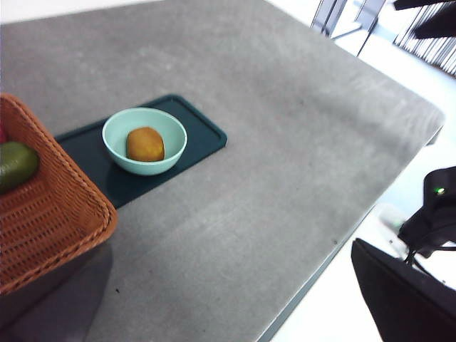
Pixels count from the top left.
- In the picture, would the mint-teal bowl near (127,120) be moved right or left to get to the wicker basket near (55,216)?
= left
- If we drive the gripper forward 88 cm, do the fingertips go past the point where they'd be even with the mint-teal bowl near (127,120)?
= yes
- Along the gripper's pointing axis, does a displacement of 40 cm bring the fingertips beyond the plane level with the wicker basket near (55,216)?
= yes
